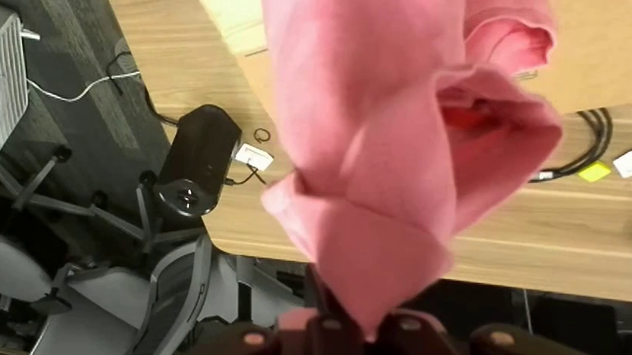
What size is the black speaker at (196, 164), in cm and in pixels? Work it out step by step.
Real span ≈ 19.6 cm
Edges: (179, 212), (218, 107)
Span in pixels = √((218 − 179)² + (212 − 107)²) = 112 px
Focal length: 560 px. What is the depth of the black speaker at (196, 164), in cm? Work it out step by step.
Distance = focal length × real span / span in pixels = 560 × 19.6 / 112 = 98.0 cm
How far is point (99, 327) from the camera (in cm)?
249.2
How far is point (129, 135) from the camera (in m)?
2.289
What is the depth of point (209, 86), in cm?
93.7
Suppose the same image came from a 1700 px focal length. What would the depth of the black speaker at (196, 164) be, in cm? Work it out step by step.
Distance = focal length × real span / span in pixels = 1700 × 19.6 / 112 = 297.5 cm
